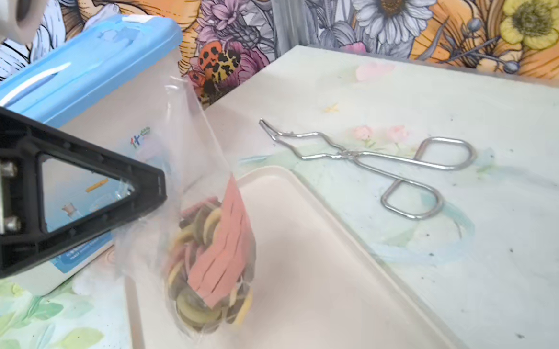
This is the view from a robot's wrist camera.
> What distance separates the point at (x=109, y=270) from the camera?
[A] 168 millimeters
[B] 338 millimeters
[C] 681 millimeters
B
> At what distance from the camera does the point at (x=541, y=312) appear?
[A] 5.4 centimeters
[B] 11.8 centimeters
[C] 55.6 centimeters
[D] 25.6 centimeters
D
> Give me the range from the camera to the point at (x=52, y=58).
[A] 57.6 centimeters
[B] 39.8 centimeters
B
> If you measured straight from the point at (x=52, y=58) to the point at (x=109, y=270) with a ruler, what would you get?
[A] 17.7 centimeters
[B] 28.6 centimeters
B
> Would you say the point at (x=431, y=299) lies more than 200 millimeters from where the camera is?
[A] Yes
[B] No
A
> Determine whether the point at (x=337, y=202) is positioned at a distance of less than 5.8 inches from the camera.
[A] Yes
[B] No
B
